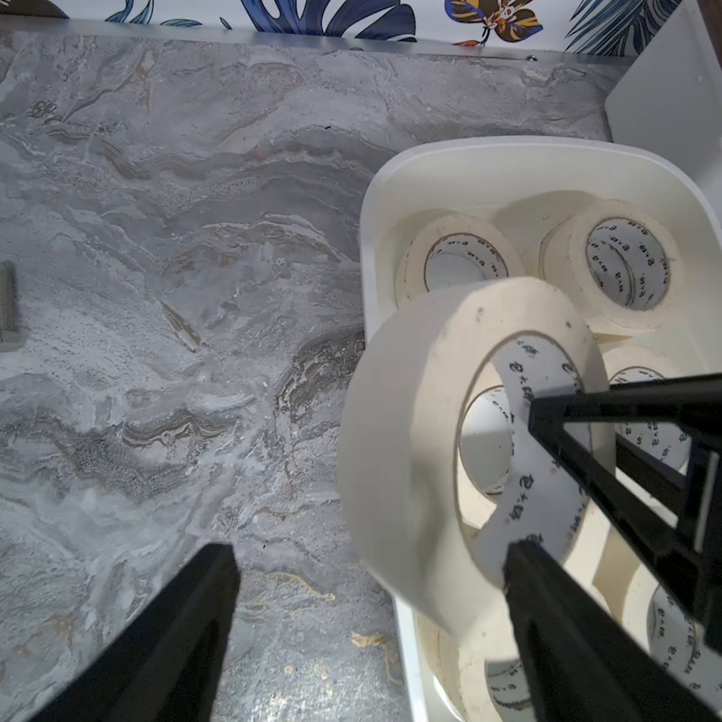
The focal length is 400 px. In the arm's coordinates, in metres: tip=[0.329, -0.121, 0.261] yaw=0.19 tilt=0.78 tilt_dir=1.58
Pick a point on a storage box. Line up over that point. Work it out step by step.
Storage box: at (522, 148)
Going straight down, the gripper lands at: (316, 500)
Offset right in the picture ≈ 0.160 m
Offset up in the picture ≈ 0.269 m
Picture right, in the arm's axes = (cos(yaw), sin(yaw)) = (cos(0.19), sin(0.19)) = (0.982, 0.189)
Picture up, in the arm's axes = (-sin(yaw), cos(yaw)) = (-0.189, 0.982)
Move = offset right × picture right + offset up × picture up = 0.160 × (0.982, 0.189) + 0.269 × (-0.189, 0.982) = (0.106, 0.294) m
Target = tip + move = (0.329, -0.121) + (0.106, 0.294) = (0.435, 0.173) m
Distance to move = √(0.106² + 0.294²) = 0.313 m
Lined up before moving (within 0.02 m)? 0.313 ≥ 0.02, so no
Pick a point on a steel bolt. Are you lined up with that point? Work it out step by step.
Steel bolt: at (2, 306)
Going straight down, the gripper lands at: (316, 500)
Offset right in the picture ≈ -0.247 m
Offset up in the picture ≈ 0.134 m
Picture right, in the arm's axes = (cos(yaw), sin(yaw)) = (cos(0.19), sin(0.19)) = (0.982, 0.189)
Picture up, in the arm's axes = (-sin(yaw), cos(yaw)) = (-0.189, 0.982)
Move = offset right × picture right + offset up × picture up = -0.247 × (0.982, 0.189) + 0.134 × (-0.189, 0.982) = (-0.268, 0.085) m
Target = tip + move = (0.329, -0.121) + (-0.268, 0.085) = (0.061, -0.036) m
Distance to move = √((-0.268)² + 0.085²) = 0.281 m
Lined up (within 0.02 m)? 0.281 ≥ 0.02, so no
